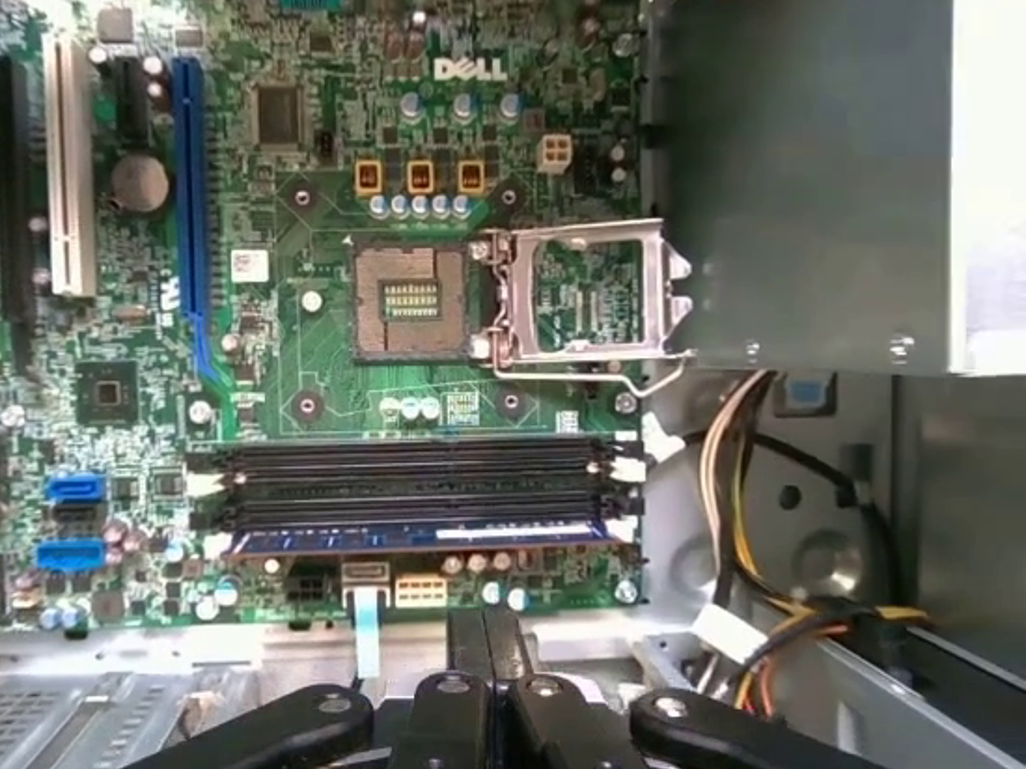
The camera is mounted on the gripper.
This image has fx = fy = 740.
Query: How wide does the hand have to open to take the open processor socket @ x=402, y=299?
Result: It measures about 1.6 inches.
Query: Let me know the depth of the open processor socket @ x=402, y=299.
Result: That's 10.6 inches.
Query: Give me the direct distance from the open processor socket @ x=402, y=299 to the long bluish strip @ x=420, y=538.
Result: Looks like 3.4 inches.
